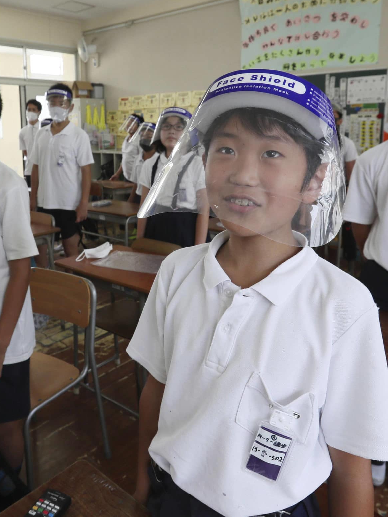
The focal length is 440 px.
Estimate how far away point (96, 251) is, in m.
2.36
